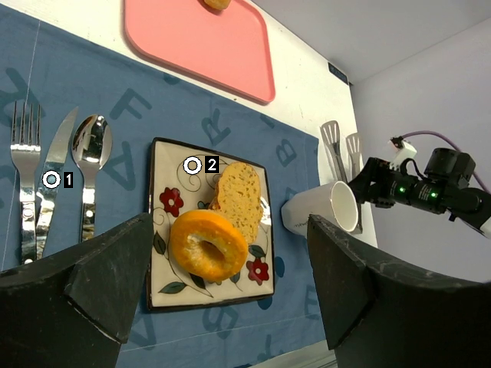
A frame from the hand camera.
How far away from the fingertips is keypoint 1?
247 mm
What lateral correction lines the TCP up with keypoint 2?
left 62 mm
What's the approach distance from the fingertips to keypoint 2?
207 mm
